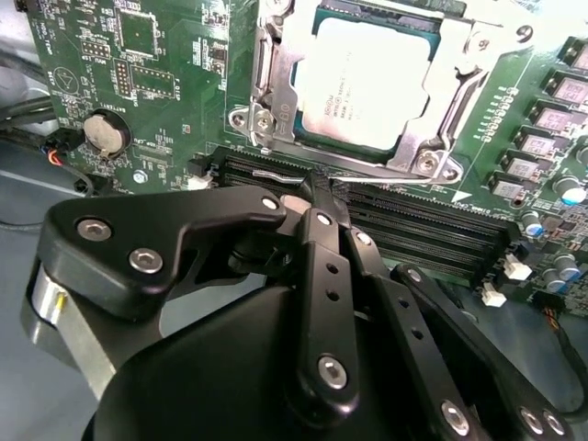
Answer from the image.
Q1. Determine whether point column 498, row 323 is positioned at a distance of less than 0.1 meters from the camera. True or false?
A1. False

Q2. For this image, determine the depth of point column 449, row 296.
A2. About 0.187 meters

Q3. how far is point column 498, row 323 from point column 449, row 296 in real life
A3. About 0.026 meters

